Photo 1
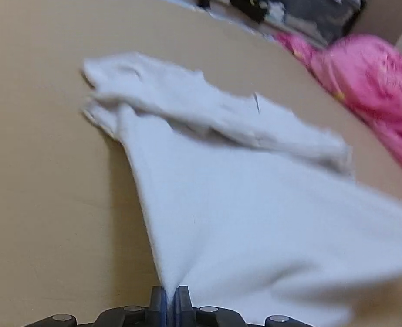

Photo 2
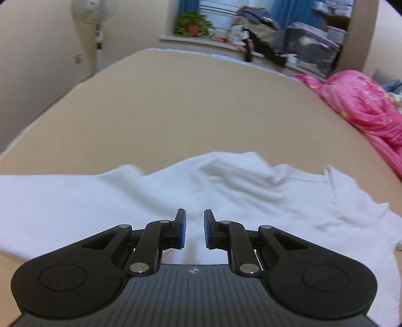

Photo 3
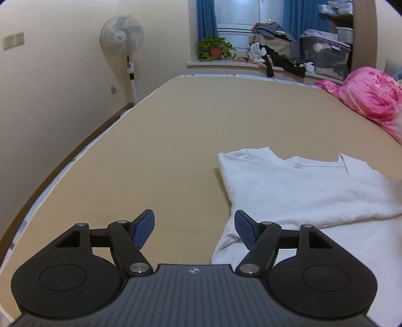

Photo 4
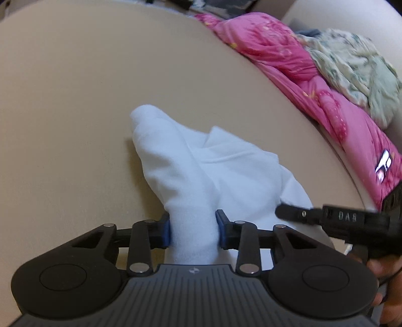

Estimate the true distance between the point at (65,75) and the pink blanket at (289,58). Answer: Approx. 98.1cm
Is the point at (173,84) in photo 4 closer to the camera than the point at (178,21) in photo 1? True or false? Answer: True
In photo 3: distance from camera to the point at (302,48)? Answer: Approx. 178.5cm
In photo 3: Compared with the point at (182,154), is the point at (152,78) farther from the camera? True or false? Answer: True
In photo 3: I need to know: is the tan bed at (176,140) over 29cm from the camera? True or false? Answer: True
